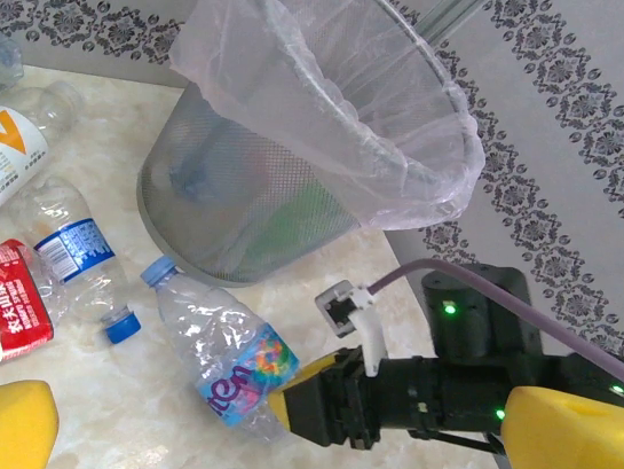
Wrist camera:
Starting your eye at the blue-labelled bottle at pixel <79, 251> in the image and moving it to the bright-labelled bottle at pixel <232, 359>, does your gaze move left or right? right
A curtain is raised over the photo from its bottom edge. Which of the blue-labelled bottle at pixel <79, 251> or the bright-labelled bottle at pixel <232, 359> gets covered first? the bright-labelled bottle
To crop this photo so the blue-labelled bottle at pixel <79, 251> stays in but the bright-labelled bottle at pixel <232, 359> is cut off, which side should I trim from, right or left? right
